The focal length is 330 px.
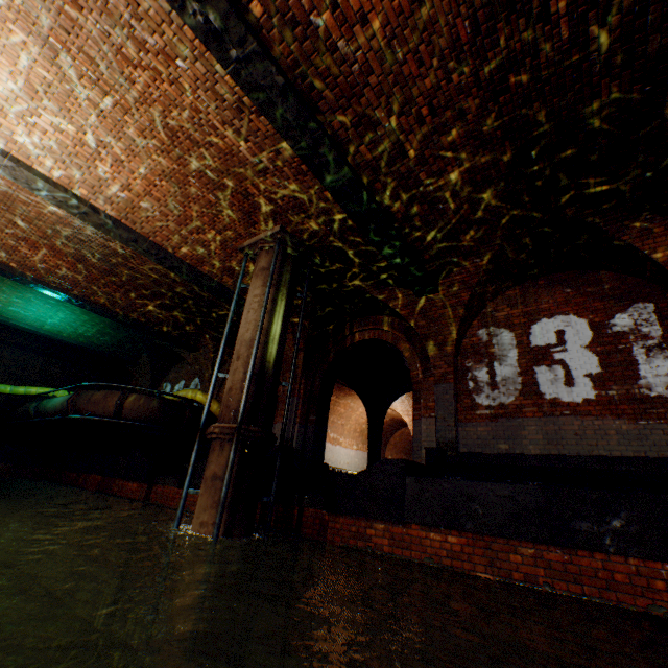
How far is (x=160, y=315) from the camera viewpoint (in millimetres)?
11852

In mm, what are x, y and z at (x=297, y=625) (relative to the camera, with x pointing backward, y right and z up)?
(-6008, -648, -5247)

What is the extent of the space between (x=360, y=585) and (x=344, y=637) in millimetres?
766

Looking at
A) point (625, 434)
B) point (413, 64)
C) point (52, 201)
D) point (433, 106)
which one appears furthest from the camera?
point (52, 201)

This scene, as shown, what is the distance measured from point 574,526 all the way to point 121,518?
1177 cm

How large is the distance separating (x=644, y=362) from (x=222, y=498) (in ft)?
25.9

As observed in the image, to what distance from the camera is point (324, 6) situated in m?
3.80

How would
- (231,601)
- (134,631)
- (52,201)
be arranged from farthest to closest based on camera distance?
(134,631) → (52,201) → (231,601)

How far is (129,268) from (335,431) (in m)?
14.5

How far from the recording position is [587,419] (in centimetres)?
642

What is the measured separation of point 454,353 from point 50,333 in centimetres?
1583

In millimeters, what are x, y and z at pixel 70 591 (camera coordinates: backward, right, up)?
(-10297, -8125, -7932)

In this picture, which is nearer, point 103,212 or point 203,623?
point 203,623

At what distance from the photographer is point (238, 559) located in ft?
17.4

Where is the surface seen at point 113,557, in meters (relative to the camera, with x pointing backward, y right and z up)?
(-9.70, -6.41, -6.50)

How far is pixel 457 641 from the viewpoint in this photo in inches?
177

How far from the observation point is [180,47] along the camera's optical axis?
4.24 metres

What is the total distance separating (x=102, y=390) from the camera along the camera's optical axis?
10797 millimetres

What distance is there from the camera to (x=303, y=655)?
18.9ft

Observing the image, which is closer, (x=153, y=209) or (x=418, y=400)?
(x=153, y=209)

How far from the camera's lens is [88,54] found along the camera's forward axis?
182 inches

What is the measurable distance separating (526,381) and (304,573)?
599 cm

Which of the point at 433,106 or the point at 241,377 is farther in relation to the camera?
the point at 241,377
